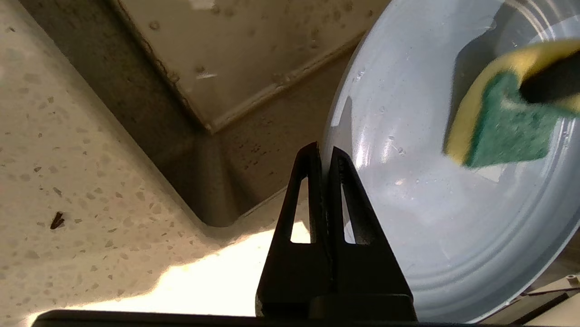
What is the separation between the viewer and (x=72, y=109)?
0.118 m

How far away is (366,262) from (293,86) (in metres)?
0.287

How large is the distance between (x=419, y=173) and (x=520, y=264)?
94 millimetres

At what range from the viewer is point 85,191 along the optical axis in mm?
127

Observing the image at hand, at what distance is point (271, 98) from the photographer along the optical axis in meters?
0.336

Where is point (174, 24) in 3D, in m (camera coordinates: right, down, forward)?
(-0.119, -0.144, 0.299)

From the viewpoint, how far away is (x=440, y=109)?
5.93 inches

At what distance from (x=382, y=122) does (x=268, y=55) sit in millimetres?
231

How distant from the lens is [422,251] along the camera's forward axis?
17.3cm

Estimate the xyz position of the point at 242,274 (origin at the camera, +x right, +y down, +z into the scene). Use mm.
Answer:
(-27, 59, 160)

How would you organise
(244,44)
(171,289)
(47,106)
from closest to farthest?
(47,106) → (171,289) → (244,44)

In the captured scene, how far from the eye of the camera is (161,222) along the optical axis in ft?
0.460

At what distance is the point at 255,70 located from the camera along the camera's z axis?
0.333 m

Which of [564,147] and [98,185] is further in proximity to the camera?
[564,147]

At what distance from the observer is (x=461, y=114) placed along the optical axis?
152 mm

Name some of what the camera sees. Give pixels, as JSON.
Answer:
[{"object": "sponge", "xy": [502, 131]}]

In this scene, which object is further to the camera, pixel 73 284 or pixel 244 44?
pixel 244 44

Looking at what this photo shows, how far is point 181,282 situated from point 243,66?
9.73 inches
